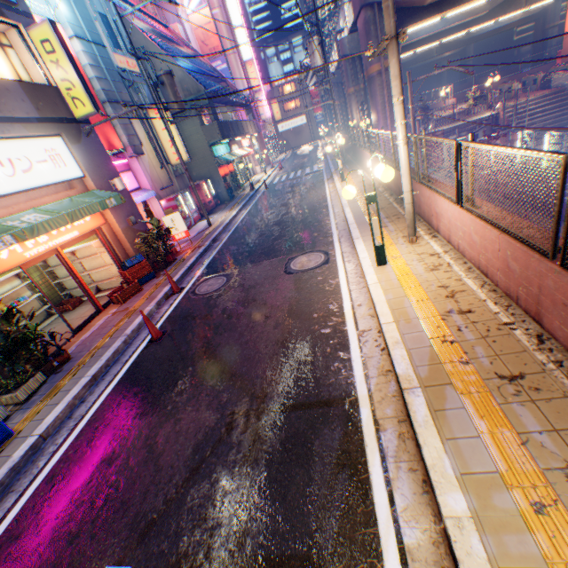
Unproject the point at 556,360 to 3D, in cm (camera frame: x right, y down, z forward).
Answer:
(324, 91, 338)

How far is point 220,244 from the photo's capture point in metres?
13.2

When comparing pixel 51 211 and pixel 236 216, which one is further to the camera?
pixel 236 216

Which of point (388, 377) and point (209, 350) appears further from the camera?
point (209, 350)

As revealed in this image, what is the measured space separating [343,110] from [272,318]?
52.9 metres

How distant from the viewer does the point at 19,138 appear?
7879mm

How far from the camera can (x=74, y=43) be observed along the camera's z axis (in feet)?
40.9

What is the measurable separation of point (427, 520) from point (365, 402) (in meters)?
1.41

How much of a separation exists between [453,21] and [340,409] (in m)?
36.4

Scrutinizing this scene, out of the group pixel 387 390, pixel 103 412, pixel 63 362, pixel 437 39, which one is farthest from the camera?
pixel 437 39

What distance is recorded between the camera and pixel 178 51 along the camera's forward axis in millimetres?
23359

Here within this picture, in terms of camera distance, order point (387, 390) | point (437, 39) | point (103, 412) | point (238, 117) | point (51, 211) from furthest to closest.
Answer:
point (238, 117) → point (437, 39) → point (51, 211) → point (103, 412) → point (387, 390)

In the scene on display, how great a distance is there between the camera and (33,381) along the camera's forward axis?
639 centimetres

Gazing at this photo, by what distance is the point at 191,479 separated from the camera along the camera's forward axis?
3.73 meters

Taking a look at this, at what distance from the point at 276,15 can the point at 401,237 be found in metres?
94.8

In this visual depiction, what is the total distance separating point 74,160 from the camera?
9.45 metres

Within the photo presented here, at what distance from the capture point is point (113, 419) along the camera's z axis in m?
5.18

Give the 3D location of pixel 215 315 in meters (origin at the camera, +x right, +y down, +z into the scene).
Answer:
(-1.79, 0.82, 7.41)

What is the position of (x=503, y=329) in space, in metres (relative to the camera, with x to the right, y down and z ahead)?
(3.10, 0.65, 4.01)

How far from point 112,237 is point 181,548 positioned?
1021 cm

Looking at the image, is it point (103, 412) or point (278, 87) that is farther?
point (278, 87)

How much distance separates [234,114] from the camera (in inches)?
1216

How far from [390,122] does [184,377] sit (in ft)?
65.6
